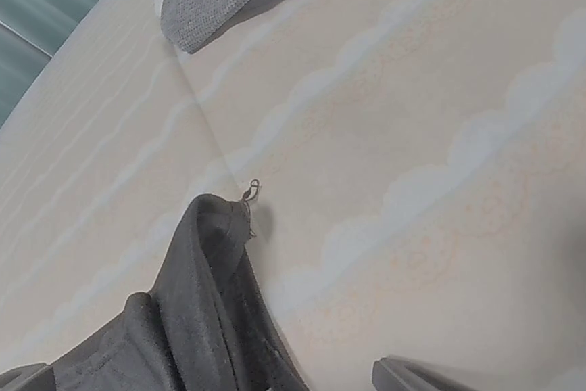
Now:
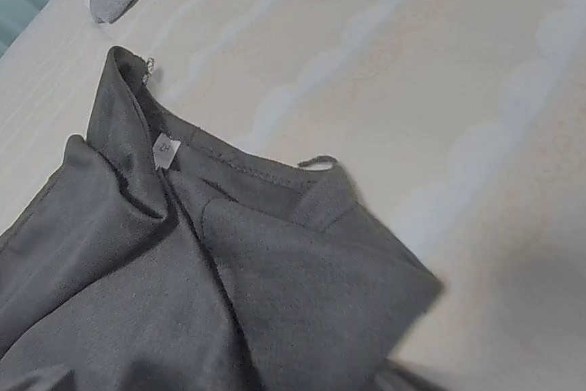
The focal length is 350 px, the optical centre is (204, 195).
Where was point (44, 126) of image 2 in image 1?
[102, 201]
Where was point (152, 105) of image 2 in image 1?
[258, 318]
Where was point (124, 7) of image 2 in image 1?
[209, 35]
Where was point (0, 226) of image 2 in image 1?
[49, 336]
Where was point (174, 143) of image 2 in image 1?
out of view
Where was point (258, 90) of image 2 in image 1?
out of view
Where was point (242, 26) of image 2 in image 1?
[428, 198]
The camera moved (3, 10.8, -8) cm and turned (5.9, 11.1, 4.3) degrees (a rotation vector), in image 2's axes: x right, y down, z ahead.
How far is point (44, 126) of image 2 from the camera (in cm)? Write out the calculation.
In image 1: (102, 201)
Lens distortion: too large to triangulate
Depth: about 32.7 cm
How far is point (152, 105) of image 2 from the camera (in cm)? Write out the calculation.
In image 1: (258, 318)
Lens distortion: small
Corrected for the turn = (258, 318) rotated by (-5.9, -11.1, -4.3) degrees = (201, 356)
Shift in y = 356 - 105 = 251 px
Pixels from centre = 356 - 195 = 161 px
Depth = (focal length * move down - pixels from centre * move ahead) / shift = (350 * 10.8 - 161 * (-8)) / 251 = (3780 - (-1288)) / 251 = 5068 / 251 = 20.2 cm
